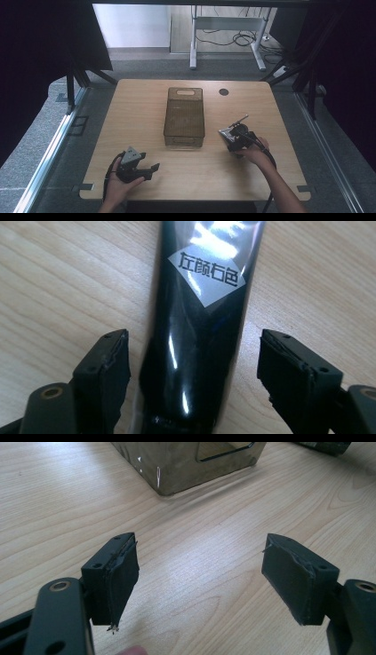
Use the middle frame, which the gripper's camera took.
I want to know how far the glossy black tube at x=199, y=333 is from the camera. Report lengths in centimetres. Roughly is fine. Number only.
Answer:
8
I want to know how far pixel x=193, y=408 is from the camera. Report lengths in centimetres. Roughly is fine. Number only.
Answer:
8
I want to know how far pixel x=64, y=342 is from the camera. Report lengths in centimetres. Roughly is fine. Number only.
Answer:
12
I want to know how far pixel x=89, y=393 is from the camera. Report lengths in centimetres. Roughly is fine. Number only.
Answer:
6
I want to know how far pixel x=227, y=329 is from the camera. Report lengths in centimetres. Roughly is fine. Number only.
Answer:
10
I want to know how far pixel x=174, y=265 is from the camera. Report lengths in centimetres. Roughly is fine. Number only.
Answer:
9
